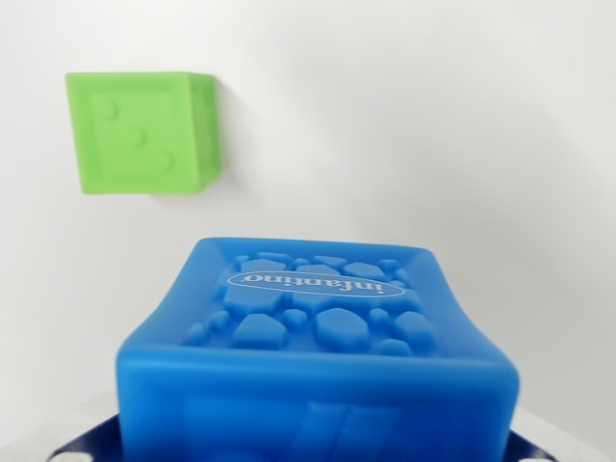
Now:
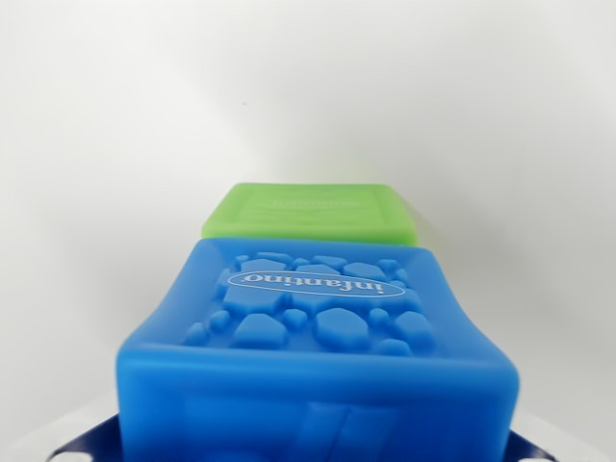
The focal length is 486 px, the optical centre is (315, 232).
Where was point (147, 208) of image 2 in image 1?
[58, 93]
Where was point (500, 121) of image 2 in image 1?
[275, 30]
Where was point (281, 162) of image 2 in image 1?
[140, 60]
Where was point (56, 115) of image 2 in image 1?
out of view
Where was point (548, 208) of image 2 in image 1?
[313, 87]
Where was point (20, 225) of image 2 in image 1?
out of view
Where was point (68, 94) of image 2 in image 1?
[6, 21]
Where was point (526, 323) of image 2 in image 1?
[311, 168]
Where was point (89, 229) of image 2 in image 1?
[22, 109]
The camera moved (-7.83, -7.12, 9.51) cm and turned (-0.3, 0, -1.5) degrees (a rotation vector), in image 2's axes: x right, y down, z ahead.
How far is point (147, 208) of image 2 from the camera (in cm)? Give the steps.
Same point in image 1: (58, 93)
Lens distortion: small
Without the rotation = (58, 93) rotated by (0.3, 0, 1.5) degrees = (61, 84)
Parallax in y = 84 - 208 = -124 px
Pixels from centre = 84 - 232 = -148 px
Depth = (focal length · move down - pixels from centre · move ahead) / parallax = (486 · (-7.12) - (-148) · 9.51) / (-124) = (-3460.32 - (-1407.48)) / (-124) = -2052.84 / (-124) = 16.6 cm
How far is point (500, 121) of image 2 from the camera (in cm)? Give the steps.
Same point in image 1: (275, 30)
Lens distortion: small
Without the rotation = (275, 30) rotated by (0.3, 0, 1.5) degrees = (280, 26)
Parallax in x = 280 - 500 = -220 px
Pixels from centre = 280 - 315 = -35 px
Depth = (focal length · move right - pixels from centre · move ahead) / parallax = (486 · (-7.83) - (-35) · 9.51) / (-220) = (-3805.38 - (-332.85)) / (-220) = -3472.53 / (-220) = 15.8 cm
